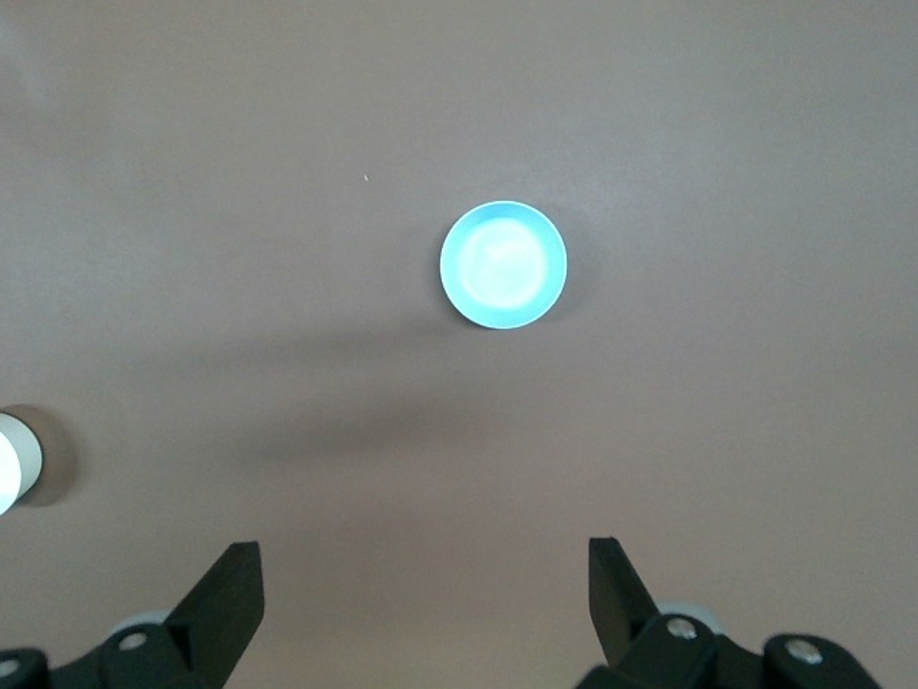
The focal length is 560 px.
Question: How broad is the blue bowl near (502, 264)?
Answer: Around 0.124 metres, I'd say.

